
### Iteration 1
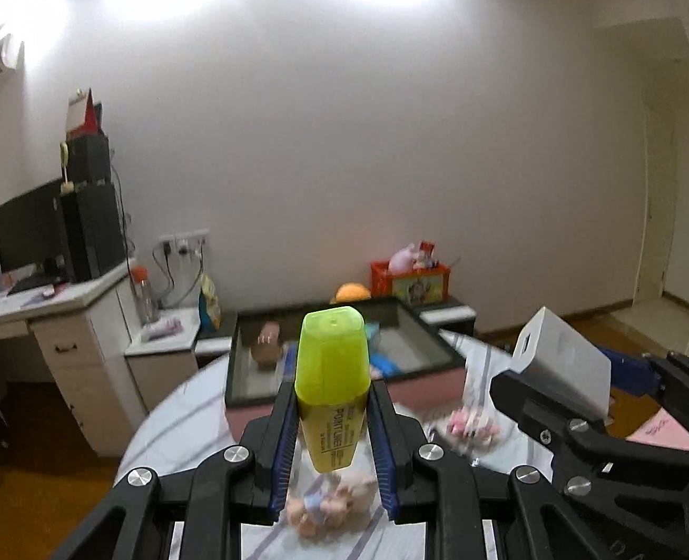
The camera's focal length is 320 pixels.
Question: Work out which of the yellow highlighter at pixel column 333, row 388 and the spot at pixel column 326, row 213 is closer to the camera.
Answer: The yellow highlighter at pixel column 333, row 388

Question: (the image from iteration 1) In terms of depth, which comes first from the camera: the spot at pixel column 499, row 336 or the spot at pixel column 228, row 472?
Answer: The spot at pixel column 228, row 472

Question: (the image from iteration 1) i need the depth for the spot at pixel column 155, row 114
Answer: 113.9 cm


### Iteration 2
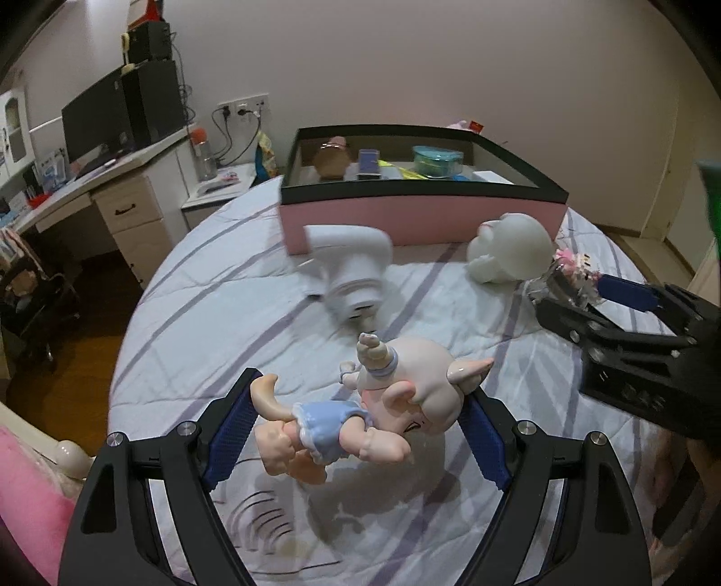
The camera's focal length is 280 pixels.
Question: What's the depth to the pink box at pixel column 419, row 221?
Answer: 21.5 cm


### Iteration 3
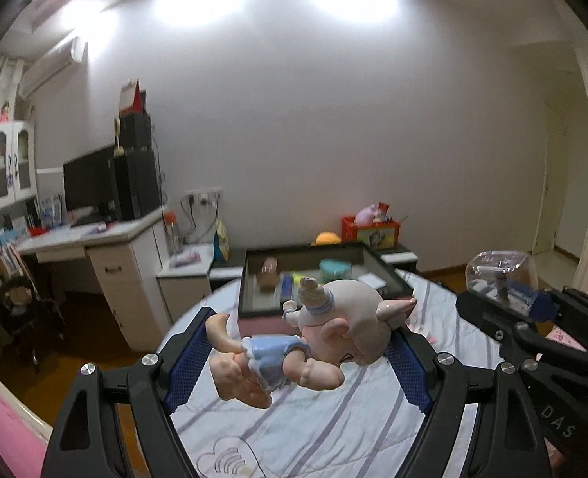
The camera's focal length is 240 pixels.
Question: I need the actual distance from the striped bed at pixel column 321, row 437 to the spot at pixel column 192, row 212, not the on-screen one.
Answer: 143.6 cm

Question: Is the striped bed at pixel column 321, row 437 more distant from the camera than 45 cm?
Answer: No

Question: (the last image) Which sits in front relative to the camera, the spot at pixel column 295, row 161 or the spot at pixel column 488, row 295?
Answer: The spot at pixel column 488, row 295

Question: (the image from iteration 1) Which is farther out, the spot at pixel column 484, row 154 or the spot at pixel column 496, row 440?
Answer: The spot at pixel column 484, row 154

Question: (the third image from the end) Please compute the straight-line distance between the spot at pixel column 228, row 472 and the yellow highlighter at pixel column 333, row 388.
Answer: 4.6 cm

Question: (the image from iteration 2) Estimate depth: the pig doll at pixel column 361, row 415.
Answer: 8.1 cm

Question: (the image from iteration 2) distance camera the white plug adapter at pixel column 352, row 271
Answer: 15.5 cm

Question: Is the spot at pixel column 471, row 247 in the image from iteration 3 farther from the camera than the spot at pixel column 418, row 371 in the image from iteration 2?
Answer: Yes

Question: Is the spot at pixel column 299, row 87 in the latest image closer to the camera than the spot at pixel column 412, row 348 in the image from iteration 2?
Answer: No

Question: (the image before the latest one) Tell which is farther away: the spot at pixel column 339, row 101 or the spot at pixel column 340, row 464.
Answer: The spot at pixel column 339, row 101

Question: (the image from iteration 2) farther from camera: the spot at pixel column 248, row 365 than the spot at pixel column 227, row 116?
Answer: No

